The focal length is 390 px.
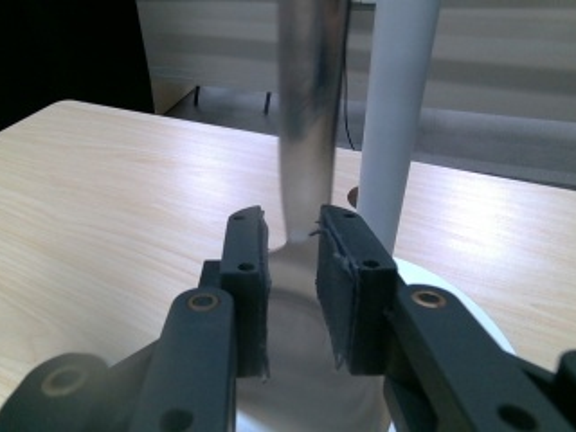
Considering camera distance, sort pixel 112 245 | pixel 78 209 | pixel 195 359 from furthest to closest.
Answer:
pixel 78 209, pixel 112 245, pixel 195 359

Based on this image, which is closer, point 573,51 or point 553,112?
point 573,51

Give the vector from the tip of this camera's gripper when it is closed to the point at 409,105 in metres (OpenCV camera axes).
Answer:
(0.041, -0.044, 0.023)

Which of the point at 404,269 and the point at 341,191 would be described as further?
the point at 341,191

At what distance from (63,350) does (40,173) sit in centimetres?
27.7

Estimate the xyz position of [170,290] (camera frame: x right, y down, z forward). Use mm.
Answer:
(-100, 63, 324)

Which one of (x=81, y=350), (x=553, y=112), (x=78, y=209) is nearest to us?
(x=81, y=350)

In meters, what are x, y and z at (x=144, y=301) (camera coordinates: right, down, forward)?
(-0.119, 0.071, 0.316)

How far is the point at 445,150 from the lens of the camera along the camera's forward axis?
5.641 feet

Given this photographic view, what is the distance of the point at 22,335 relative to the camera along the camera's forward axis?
11.43 inches

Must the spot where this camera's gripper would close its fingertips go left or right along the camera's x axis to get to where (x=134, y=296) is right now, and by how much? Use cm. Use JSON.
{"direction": "left", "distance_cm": 12.9}

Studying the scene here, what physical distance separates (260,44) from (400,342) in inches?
62.32

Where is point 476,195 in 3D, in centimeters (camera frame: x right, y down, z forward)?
(19.0, -2.1, 41.2)

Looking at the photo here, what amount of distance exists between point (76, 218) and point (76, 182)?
0.073m

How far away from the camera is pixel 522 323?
0.300m

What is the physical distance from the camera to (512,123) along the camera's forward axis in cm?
186.5

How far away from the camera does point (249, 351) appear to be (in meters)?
0.079

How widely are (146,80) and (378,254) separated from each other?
4.889ft

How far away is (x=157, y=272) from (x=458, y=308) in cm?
30.9

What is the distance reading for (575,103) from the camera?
1239 millimetres

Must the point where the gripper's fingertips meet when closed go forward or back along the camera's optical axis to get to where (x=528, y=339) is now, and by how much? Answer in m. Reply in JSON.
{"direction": "forward", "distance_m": 0.177}

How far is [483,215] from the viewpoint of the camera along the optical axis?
0.390m

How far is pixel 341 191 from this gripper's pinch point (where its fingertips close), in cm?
31.7

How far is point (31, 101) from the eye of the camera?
3.366 ft

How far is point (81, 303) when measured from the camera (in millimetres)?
314

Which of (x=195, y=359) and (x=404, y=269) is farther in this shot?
(x=404, y=269)

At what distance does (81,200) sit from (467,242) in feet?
1.300
